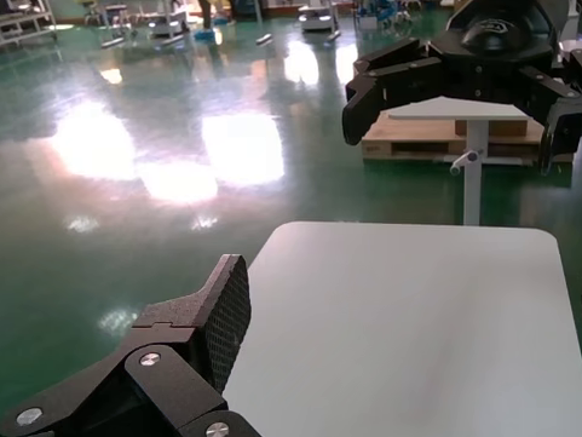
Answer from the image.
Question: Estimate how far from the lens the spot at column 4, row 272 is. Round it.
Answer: 2.13 m

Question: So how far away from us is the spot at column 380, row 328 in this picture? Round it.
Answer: 0.76 m

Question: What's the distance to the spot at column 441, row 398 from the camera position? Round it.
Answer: 0.64 m

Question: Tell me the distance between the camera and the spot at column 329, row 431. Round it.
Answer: 0.62 m

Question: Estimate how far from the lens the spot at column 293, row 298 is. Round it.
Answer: 0.83 m

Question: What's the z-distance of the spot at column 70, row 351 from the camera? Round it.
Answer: 1.74 m

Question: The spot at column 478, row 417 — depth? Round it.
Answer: 0.61 m

